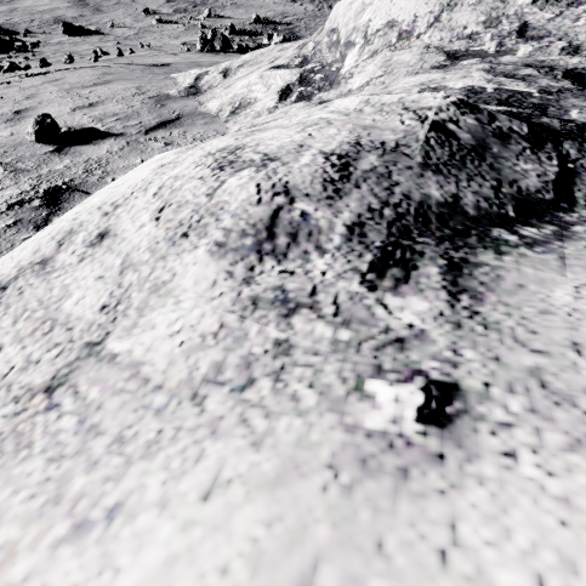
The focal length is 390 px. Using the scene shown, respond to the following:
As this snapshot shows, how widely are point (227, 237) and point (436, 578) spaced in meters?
1.17

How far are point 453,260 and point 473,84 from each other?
6.94 ft

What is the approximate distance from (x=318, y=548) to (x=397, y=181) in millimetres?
1407

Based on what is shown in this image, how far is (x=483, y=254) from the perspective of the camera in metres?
1.36

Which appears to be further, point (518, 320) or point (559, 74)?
point (559, 74)

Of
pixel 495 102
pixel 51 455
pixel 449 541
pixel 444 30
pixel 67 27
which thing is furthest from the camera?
pixel 67 27

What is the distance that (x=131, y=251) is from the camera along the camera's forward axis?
1562 millimetres

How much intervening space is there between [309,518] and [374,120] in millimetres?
1927

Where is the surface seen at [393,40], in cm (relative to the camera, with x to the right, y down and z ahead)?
(105, -264, 408)

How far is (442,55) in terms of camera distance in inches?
141

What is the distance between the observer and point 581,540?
2.05 ft

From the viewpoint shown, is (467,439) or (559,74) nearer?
(467,439)

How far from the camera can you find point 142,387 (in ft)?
3.53

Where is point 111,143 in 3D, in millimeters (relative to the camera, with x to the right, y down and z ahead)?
(-2010, -1645, 4158)

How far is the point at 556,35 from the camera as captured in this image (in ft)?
11.0

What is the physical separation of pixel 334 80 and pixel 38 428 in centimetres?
456

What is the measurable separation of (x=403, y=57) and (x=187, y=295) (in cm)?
365

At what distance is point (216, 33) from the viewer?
31.0 m

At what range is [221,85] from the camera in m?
6.38

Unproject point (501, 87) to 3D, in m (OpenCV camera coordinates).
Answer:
(1.42, -1.41, 2.72)

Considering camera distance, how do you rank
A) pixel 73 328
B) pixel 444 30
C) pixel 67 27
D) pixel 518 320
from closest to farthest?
pixel 518 320 < pixel 73 328 < pixel 444 30 < pixel 67 27

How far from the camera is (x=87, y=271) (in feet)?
5.11

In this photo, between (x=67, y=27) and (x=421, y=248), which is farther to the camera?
(x=67, y=27)
